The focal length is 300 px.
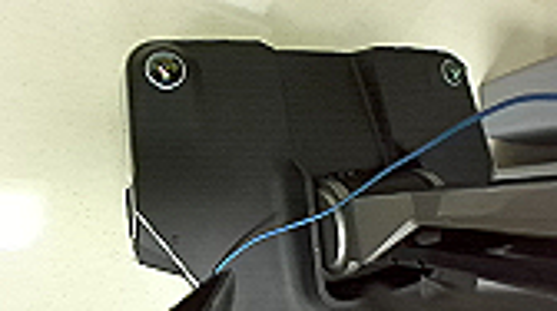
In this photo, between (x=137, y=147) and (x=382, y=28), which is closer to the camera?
(x=137, y=147)

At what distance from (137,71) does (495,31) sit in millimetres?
1106

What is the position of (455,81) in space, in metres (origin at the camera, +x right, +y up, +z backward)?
(0.351, 0.148, -0.595)

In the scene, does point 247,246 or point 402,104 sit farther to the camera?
point 402,104

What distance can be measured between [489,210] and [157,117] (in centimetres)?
39.1

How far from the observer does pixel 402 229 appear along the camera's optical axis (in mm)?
305

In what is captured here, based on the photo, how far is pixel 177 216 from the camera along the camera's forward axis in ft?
1.299

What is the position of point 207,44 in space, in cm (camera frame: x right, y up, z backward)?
(-10.7, 16.8, -45.5)

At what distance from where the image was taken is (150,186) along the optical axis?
1.304ft

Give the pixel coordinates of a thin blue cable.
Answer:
(369,183)

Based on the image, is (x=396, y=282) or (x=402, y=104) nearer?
(x=396, y=282)

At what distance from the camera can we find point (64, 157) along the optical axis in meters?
0.623

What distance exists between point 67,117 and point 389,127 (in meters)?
0.646

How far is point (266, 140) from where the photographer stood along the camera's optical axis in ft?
1.459

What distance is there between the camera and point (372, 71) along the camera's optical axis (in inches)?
21.70

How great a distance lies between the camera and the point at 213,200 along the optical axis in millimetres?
409

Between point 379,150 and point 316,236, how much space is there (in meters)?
0.227

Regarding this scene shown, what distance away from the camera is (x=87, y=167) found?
2.075ft
